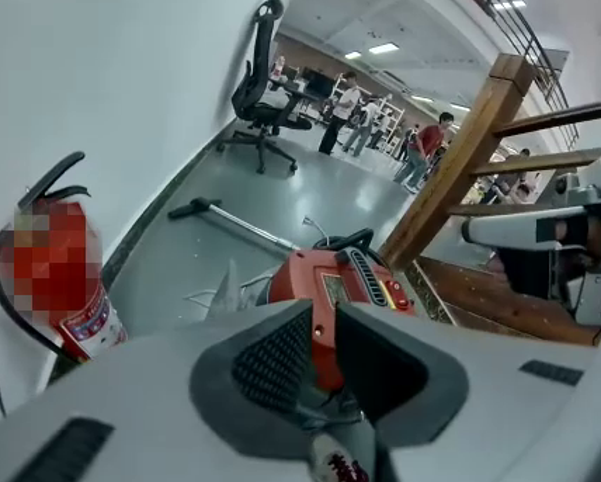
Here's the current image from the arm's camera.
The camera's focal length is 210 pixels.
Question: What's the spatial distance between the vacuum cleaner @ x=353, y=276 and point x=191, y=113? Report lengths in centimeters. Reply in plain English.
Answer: The distance of the vacuum cleaner @ x=353, y=276 from point x=191, y=113 is about 99.8 cm.

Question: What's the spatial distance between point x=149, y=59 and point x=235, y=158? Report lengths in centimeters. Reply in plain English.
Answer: The distance of point x=149, y=59 from point x=235, y=158 is about 114.6 cm.

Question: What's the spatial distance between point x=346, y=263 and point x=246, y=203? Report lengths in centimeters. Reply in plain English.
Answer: The distance of point x=346, y=263 from point x=246, y=203 is about 91.1 cm.

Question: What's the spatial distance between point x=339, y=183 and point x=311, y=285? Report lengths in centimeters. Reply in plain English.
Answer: The distance of point x=339, y=183 from point x=311, y=285 is about 181.2 cm.

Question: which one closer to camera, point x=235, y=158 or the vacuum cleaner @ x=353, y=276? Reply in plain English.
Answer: Of the two, point x=235, y=158 and the vacuum cleaner @ x=353, y=276, the one nearest the camera is the vacuum cleaner @ x=353, y=276.

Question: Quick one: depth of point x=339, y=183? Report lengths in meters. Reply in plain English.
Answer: The distance from the camera to point x=339, y=183 is 1.961 m.

